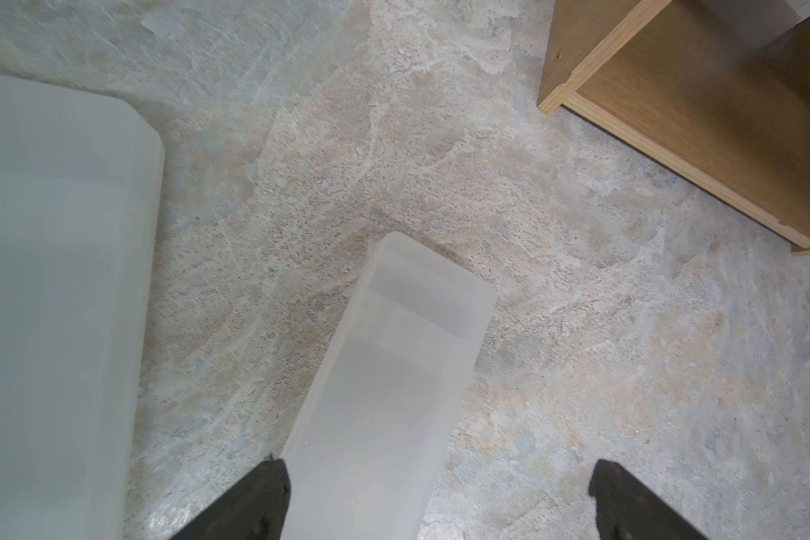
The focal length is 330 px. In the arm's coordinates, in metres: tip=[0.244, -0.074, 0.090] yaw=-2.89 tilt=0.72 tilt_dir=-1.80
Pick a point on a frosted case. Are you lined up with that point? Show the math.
Frosted case: pixel (391, 385)
Going straight down, the gripper lands at: (395, 419)
Gap right in the image ≈ -0.002 m
Gap up in the image ≈ 0.014 m
Image right, in the arm's axes = (cos(yaw), sin(yaw)) = (cos(-2.89), sin(-2.89)) = (-0.969, -0.249)
Image up, in the arm's axes = (-sin(yaw), cos(yaw)) = (0.249, -0.969)
Move = gap right × image right + gap up × image up = -0.002 × (-0.969, -0.249) + 0.014 × (0.249, -0.969) = (0.005, -0.013) m
Target = tip + move = (0.244, -0.074) + (0.005, -0.013) = (0.249, -0.087) m
Length of the move = √(0.005² + (-0.013)²) = 0.014 m
Lined up (within 0.02 m)? 0.014 < 0.02, so yes
